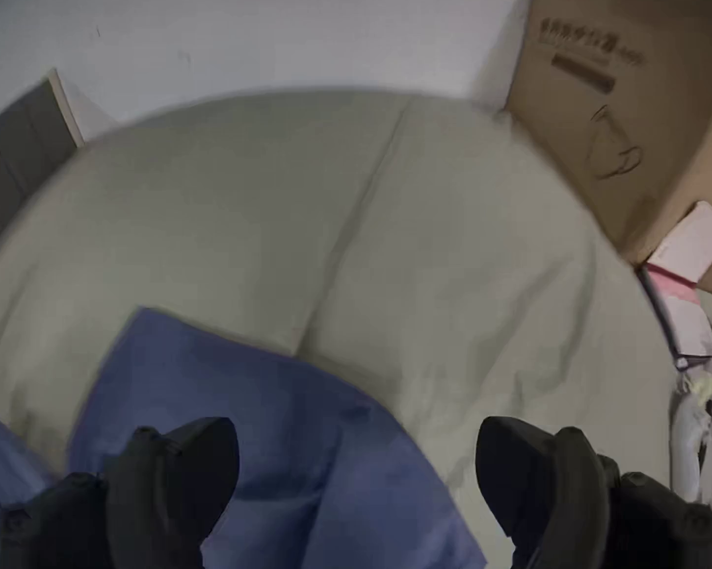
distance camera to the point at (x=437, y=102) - 56.9 cm
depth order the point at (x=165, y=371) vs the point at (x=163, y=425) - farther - the point at (x=165, y=371)
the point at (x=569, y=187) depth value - 37.3 cm
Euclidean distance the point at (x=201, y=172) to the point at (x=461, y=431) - 43.5 cm
